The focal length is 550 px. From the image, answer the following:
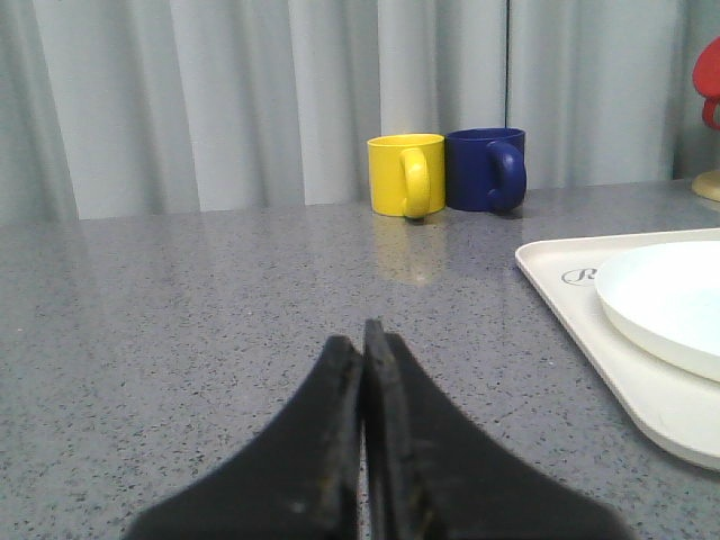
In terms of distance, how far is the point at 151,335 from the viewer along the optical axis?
0.38 m

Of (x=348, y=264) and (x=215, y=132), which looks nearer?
(x=348, y=264)

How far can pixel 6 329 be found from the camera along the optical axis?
0.41m

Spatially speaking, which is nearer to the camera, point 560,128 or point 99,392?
point 99,392

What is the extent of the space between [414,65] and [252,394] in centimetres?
47.5

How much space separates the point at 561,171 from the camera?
0.70m

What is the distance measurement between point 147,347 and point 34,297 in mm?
174

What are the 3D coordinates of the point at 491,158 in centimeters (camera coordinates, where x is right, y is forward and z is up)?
(13.8, 58.5, 9.2)

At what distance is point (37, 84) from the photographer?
0.68 m

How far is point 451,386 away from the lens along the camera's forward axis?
29.6 centimetres

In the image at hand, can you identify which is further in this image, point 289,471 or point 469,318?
point 469,318

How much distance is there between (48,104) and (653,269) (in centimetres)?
68.5

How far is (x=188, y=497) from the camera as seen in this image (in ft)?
0.20

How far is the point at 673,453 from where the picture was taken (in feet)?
0.77

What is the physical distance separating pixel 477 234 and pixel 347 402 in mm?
467

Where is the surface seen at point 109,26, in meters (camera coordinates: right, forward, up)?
(-0.298, 0.659, 0.259)

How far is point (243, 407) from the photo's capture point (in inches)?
11.49
